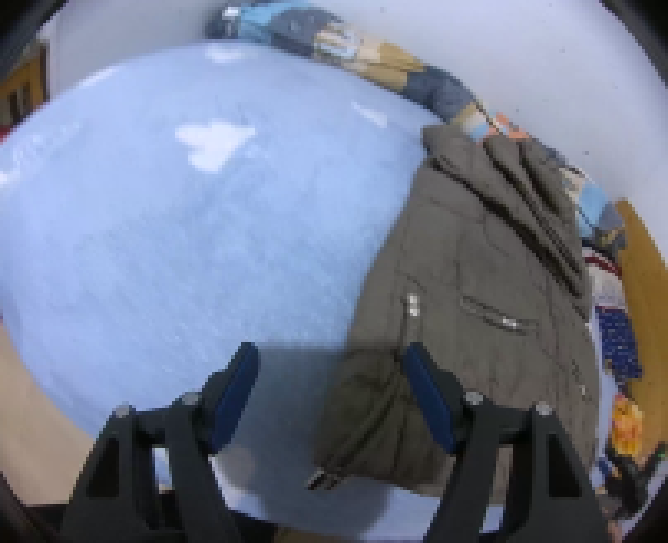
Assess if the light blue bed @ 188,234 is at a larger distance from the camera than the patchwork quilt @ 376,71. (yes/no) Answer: No
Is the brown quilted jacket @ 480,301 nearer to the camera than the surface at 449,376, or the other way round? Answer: The surface at 449,376
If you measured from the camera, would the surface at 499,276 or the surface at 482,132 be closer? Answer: The surface at 499,276
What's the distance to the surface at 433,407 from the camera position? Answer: About 0.075 m
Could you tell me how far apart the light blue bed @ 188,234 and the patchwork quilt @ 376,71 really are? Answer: About 0.657 m
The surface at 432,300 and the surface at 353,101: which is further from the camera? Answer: The surface at 353,101
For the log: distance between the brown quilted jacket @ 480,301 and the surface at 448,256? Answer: About 0.051 m
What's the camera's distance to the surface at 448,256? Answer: About 0.209 m
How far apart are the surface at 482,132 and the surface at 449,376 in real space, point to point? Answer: About 0.726 m
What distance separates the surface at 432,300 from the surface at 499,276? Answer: About 0.121 m
